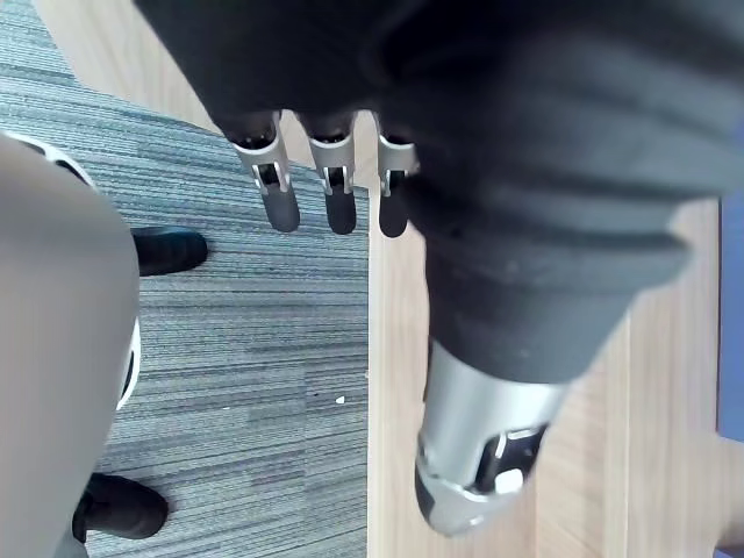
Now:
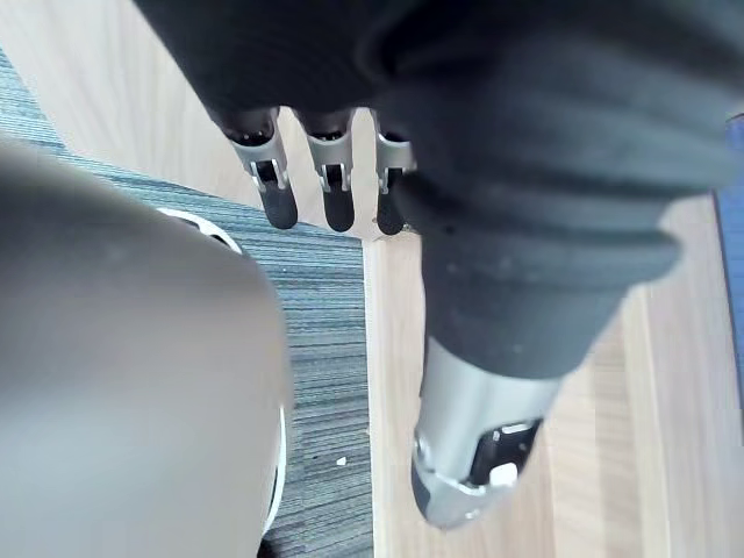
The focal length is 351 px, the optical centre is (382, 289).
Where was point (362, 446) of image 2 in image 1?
[360, 388]
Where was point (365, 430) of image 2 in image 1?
[364, 374]
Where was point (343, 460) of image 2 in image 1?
[342, 399]
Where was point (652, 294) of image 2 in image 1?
hidden
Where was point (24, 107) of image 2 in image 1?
[34, 35]
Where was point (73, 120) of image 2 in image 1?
[83, 49]
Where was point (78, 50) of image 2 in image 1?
out of view
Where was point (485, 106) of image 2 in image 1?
on the gripper
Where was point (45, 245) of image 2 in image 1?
moved
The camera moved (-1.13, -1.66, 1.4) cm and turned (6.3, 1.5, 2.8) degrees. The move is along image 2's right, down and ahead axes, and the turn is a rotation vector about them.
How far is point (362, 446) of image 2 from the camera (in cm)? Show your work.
Match in image 1: (360, 388)
Lens distortion: small
Without the rotation = (360, 388) rotated by (-6.3, -1.5, -2.8) degrees = (356, 433)
Disparity in y = 433 - 446 = -13 px
Pixels from centre = 433 - 289 = 144 px
Depth = (focal length * move down - pixels from centre * move ahead) / disparity = (351 * (-1.66) - 144 * 1.4) / (-13) = (-582.66 - 201.6) / (-13) = -784.26 / (-13) = 60.3 cm
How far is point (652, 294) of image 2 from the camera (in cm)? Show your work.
Match in image 1: hidden, so can't triangulate
Depth ≈ 23.7 cm
